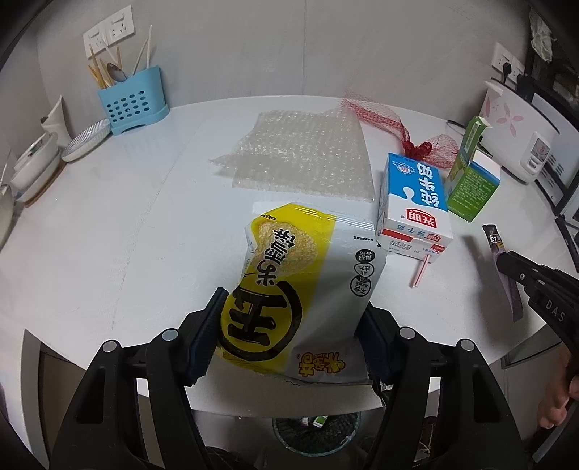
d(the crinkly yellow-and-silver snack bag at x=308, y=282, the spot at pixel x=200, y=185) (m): 0.205
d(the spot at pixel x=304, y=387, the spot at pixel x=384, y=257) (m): 0.102
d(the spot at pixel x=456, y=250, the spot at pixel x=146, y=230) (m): 0.337
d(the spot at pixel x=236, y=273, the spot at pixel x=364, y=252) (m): 0.111
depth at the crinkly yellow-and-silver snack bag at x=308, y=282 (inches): 3.7
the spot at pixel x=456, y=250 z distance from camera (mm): 191
